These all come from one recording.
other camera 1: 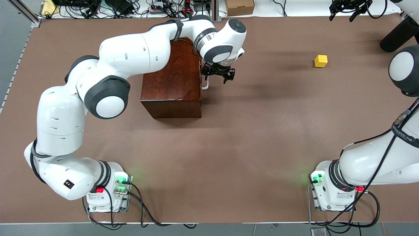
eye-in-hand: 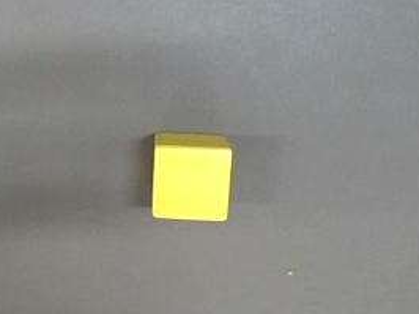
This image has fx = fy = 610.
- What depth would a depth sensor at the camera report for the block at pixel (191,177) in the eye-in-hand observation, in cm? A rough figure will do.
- 40 centimeters.
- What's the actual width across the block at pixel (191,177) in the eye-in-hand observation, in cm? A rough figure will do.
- 5 centimeters.
